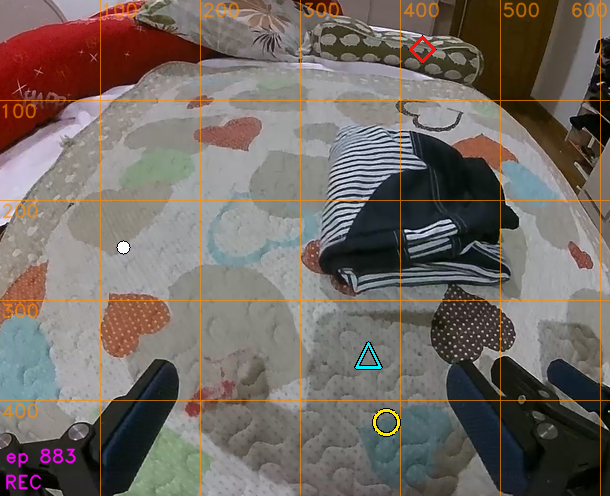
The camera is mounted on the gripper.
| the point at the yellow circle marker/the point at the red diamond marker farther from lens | The point at the red diamond marker. |
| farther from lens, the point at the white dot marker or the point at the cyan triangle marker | The point at the white dot marker. |
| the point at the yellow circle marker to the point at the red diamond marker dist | 758 millimetres. |
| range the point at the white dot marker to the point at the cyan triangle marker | 229 millimetres. |
